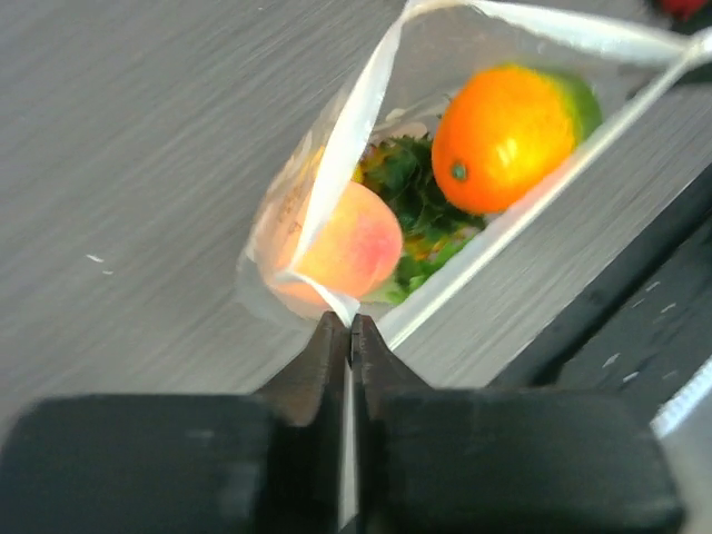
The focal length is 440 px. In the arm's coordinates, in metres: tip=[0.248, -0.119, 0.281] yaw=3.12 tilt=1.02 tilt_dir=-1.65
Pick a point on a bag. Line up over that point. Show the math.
Bag: at (582, 50)
Spot straight below the gripper: (325, 328)
Offset right in the picture ≈ 0.106 m
Offset up in the picture ≈ 0.119 m
Picture right, in the arm's axes = (cos(yaw), sin(yaw)) = (cos(3.12), sin(3.12)) = (-1.000, 0.022)
Picture up, in the arm's axes = (-sin(yaw), cos(yaw)) = (-0.022, -1.000)
Move = offset right × picture right + offset up × picture up = 0.106 × (-1.000, 0.022) + 0.119 × (-0.022, -1.000) = (-0.109, -0.117) m
Goal = tip + move = (0.248, -0.119) + (-0.109, -0.117) = (0.139, -0.236) m
Distance to move = √((-0.109)² + (-0.117)²) = 0.160 m
Lined up already (within 0.02 m)? 0.160 ≥ 0.02, so no
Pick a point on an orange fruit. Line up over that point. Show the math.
Orange fruit: at (517, 119)
Spot straight below the gripper: (325, 328)
Offset right in the picture ≈ 0.071 m
Offset up in the picture ≈ 0.083 m
Picture right, in the arm's axes = (cos(yaw), sin(yaw)) = (cos(3.12), sin(3.12)) = (-1.000, 0.022)
Picture up, in the arm's axes = (-sin(yaw), cos(yaw)) = (-0.022, -1.000)
Move = offset right × picture right + offset up × picture up = 0.071 × (-1.000, 0.022) + 0.083 × (-0.022, -1.000) = (-0.073, -0.081) m
Goal = tip + move = (0.248, -0.119) + (-0.073, -0.081) = (0.175, -0.200) m
Distance to move = √((-0.073)² + (-0.081)²) = 0.109 m
Lined up already (within 0.02 m)? 0.109 ≥ 0.02, so no
